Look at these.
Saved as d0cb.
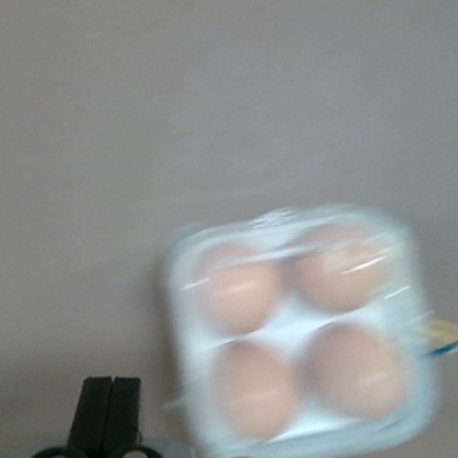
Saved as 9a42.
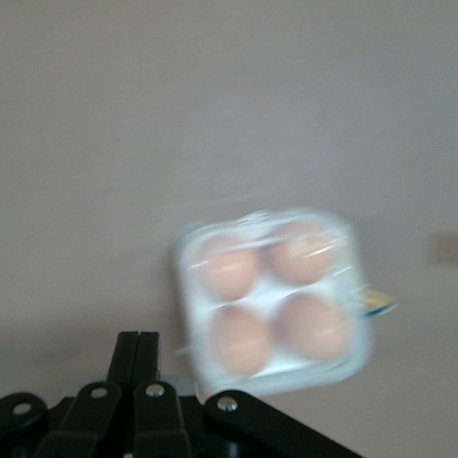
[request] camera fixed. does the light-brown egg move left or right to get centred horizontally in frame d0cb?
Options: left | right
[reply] left
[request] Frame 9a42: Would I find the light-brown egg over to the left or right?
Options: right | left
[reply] right
